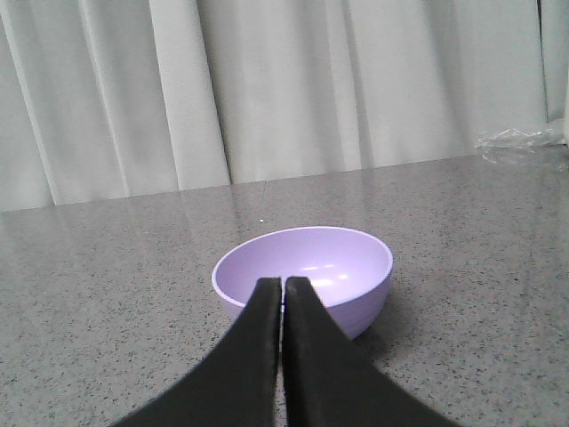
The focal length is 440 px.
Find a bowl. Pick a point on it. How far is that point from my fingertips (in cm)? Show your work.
Where the fingertips would meet: at (284, 310), depth ≈ 12.0 cm
Bowl: at (347, 262), depth ≈ 36.9 cm
Forward = object depth − fingertip depth = 36.9 − 12.0 = 24.9 cm
Right of the fingertips ≈ 5.2 cm
Down from the fingertips ≈ 2.3 cm
Straight-line distance = √(forward² + right² + down²) = √(24.9² + 5.2² + 2.3²) = 25.5 cm
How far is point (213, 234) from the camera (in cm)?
56.8
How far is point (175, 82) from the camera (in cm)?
73.8
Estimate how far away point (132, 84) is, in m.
0.75
